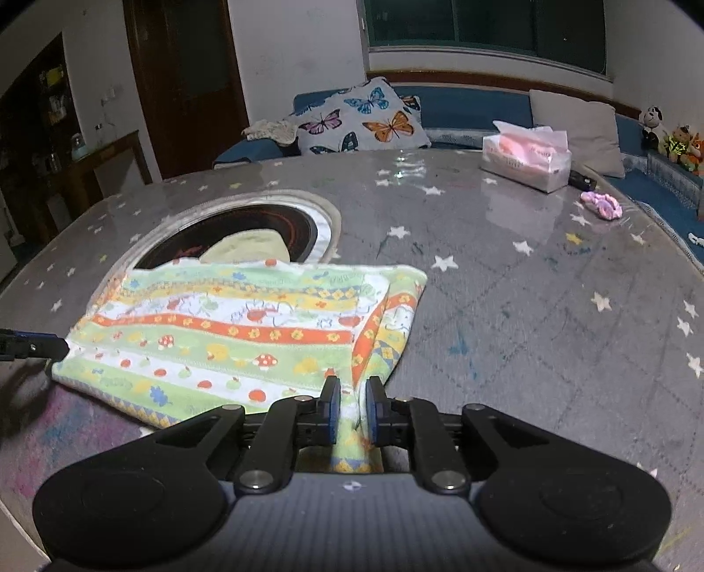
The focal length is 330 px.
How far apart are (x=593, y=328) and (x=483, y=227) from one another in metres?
0.16

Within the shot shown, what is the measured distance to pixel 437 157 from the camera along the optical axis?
1.666ft

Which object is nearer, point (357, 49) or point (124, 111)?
point (357, 49)

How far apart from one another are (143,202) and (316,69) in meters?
1.61

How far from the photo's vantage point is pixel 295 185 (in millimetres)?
459

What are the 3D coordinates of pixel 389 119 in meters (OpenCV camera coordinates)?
(0.177, -0.887, 1.384)

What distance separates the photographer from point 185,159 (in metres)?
2.21

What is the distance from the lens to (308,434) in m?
0.09

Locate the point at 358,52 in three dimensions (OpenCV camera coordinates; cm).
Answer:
(3.6, -148.3, 150.1)

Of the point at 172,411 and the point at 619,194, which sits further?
the point at 619,194

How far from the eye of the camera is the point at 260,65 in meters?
1.57

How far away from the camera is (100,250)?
1.322 feet

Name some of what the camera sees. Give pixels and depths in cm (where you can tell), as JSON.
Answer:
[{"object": "butterfly cushion", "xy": [361, 119], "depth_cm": 138.6}, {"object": "pale yellow cloth", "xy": [247, 249]}, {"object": "pink scrunchie", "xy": [601, 205], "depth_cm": 31.3}, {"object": "tissue box", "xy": [526, 156], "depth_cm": 37.5}]

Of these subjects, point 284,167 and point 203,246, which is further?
point 284,167

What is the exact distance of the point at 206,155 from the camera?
7.060ft

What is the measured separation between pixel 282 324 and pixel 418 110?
1.73 m

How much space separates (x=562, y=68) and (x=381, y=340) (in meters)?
2.84

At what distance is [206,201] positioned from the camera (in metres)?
0.46
